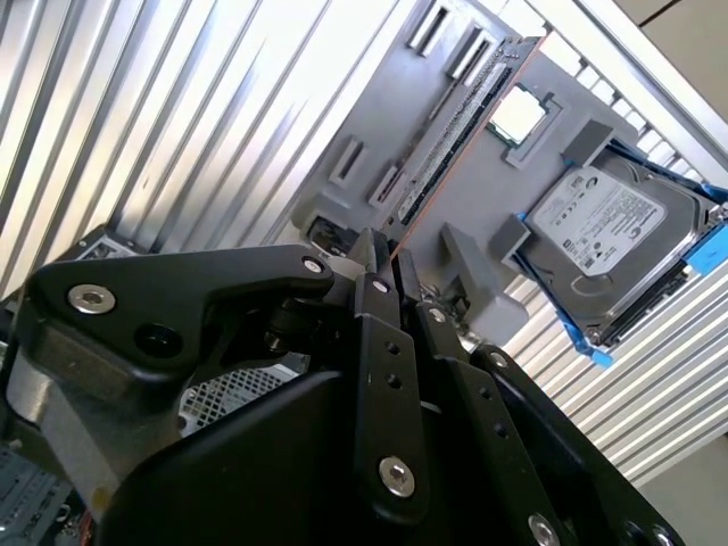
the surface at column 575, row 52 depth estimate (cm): 33.4
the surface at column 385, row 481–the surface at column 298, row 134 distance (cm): 33.1
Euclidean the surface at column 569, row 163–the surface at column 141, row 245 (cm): 37.3
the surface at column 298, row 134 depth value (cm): 35.7
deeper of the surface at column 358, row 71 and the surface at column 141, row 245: surface at column 141, row 245
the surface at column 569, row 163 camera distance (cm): 36.4
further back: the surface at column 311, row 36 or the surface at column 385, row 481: surface at column 311, row 36
